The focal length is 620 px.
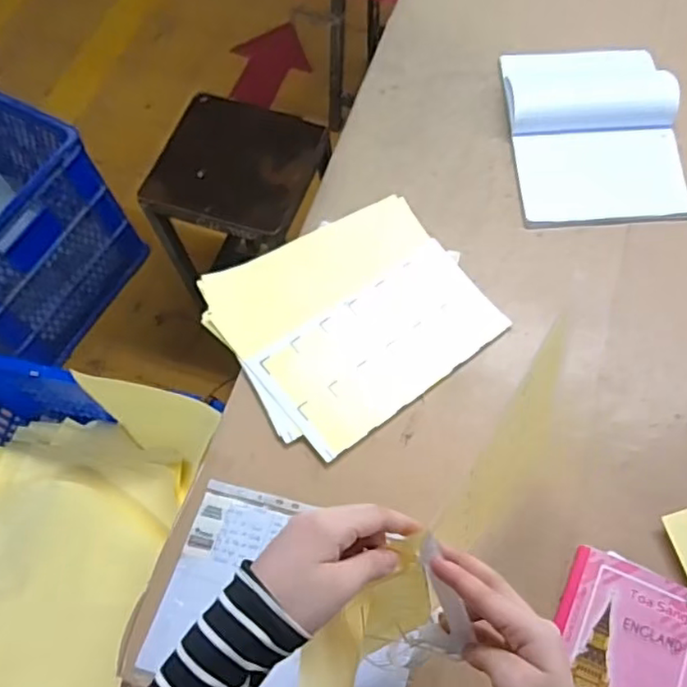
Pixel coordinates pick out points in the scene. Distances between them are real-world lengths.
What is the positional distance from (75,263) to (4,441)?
660 mm

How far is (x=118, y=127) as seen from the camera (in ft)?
6.253

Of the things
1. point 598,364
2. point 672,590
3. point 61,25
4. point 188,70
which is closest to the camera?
point 672,590

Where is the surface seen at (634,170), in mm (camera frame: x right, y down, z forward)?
(441, -256, 927)

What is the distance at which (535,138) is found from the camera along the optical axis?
3.119 feet

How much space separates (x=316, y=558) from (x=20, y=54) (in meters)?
2.186

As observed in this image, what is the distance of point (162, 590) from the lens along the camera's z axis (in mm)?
704

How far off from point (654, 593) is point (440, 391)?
0.351 meters

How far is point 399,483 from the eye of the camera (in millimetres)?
752

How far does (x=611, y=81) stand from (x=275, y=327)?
0.645 metres

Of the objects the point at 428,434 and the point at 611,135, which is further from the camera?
the point at 611,135

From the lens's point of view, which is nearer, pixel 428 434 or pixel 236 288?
pixel 428 434

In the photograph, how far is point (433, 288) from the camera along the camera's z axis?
861mm

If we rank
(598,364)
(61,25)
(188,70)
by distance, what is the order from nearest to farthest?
(598,364), (188,70), (61,25)

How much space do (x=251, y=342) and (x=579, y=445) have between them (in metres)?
0.437

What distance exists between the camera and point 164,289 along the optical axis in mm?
1648

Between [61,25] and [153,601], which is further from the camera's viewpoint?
[61,25]

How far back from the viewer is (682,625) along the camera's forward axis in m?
0.616

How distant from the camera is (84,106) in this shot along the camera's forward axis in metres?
1.904

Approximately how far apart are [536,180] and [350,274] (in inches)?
12.41

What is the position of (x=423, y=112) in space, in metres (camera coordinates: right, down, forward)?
(0.131, -0.344, 1.002)

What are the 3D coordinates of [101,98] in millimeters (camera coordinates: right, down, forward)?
(-632, -638, 1902)

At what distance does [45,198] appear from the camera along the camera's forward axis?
1.455 metres
